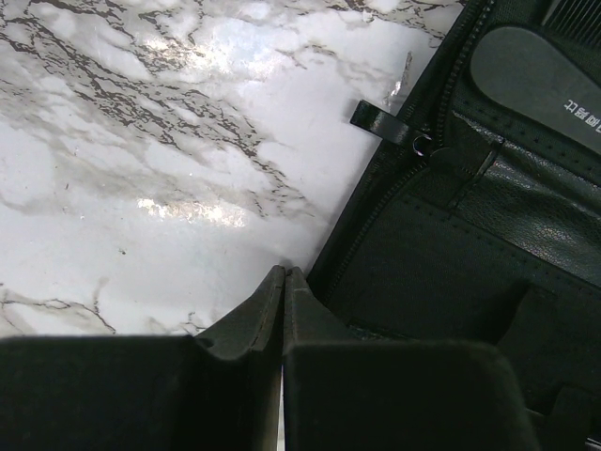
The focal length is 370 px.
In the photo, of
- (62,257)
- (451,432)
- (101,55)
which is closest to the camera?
(451,432)

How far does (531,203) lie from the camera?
0.464 feet

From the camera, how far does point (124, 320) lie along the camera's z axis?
16.2 centimetres

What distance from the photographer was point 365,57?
12.5 cm

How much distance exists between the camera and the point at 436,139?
13.3cm

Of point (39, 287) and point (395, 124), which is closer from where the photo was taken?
point (395, 124)

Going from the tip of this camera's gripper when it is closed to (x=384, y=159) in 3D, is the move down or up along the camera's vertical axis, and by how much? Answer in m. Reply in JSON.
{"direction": "up", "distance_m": 0.045}

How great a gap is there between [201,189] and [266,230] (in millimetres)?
30

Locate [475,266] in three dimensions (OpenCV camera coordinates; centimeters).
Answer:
(7.1, 1.5, 15.1)

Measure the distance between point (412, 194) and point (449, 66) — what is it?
46mm

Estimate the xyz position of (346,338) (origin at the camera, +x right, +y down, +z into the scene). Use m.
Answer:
(0.009, 0.023, 0.079)

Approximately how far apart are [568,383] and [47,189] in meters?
0.244

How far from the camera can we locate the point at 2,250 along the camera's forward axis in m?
0.151

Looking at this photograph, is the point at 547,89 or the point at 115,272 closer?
the point at 547,89

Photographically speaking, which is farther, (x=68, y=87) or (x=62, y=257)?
(x=62, y=257)

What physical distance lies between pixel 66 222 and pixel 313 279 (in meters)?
0.102

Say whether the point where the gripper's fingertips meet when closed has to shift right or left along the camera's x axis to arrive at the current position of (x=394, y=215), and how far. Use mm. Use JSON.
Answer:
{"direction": "right", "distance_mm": 42}

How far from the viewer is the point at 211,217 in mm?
145

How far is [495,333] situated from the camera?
0.536ft

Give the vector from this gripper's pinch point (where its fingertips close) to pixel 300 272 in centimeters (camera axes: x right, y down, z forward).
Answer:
(0.6, -0.3, -1.0)

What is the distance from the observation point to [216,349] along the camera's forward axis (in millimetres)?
71

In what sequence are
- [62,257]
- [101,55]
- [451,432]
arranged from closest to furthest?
[451,432] → [101,55] → [62,257]

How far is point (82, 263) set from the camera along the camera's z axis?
5.99 inches

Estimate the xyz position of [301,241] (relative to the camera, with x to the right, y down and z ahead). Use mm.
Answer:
(0, 4, 148)

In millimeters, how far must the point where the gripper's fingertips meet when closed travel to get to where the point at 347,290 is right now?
26

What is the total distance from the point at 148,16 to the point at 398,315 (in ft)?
0.483

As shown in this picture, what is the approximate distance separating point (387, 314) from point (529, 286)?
6.1 centimetres
